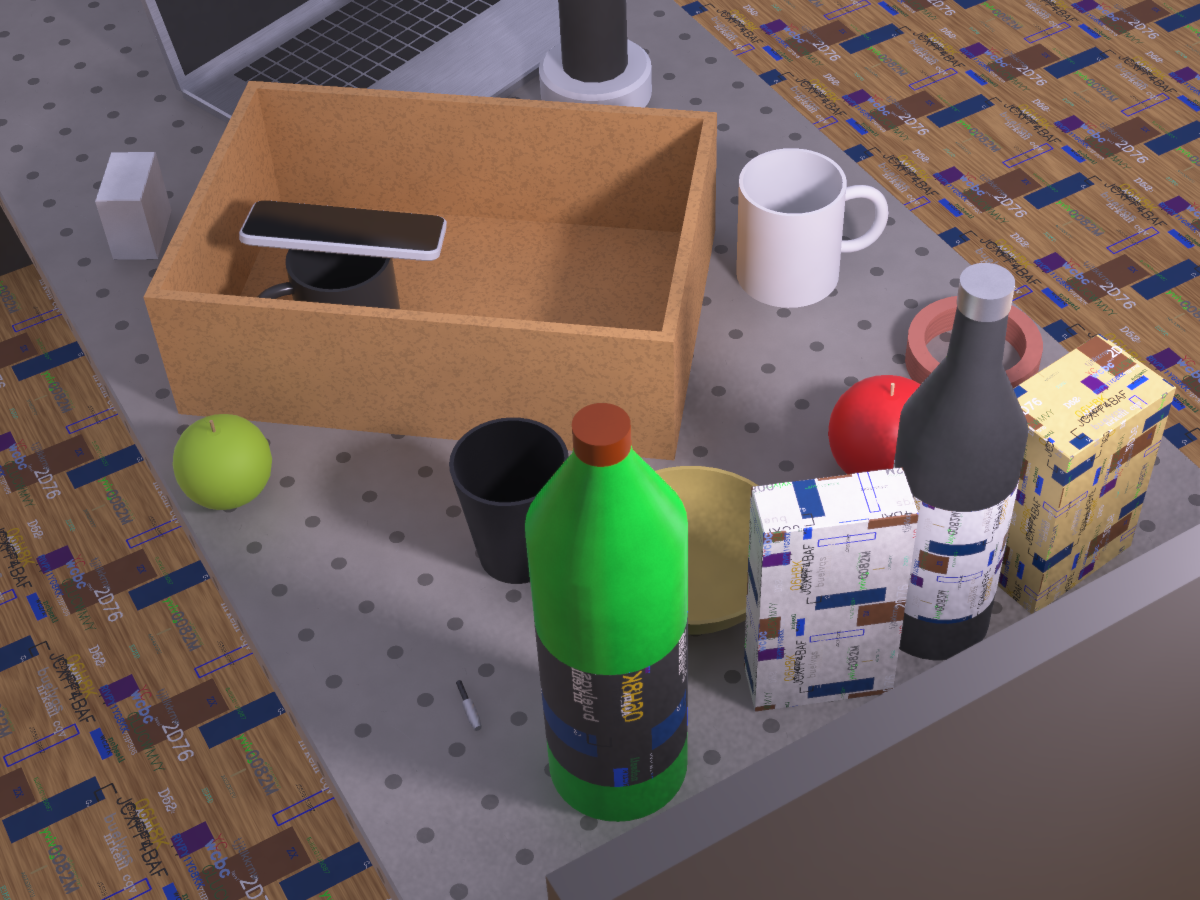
Prompt: The surface at (330, 890) further away than the mug at (799, 242)? Reply YES or NO.
Response: YES.

Prompt: Give me the direct distance from the phone at (344, 230) to the box at (133, 205). Round it.
Response: 0.2 metres.

Prompt: I'd like the distance from the camera to the surface at (301, 215). Round it.
Response: 1.4 metres.

Prompt: Who's closer to the camera, the cup at (504, 475) or the box at (133, 205)?
Response: The cup.

Prompt: Report the point-to-point distance between the mug at (799, 242) and the cup at (504, 475). Round it.
Response: 0.3 metres.

Prompt: How far into the scene is the phone at (344, 230), counting from the camera? Round it.
Response: 1.3 metres.

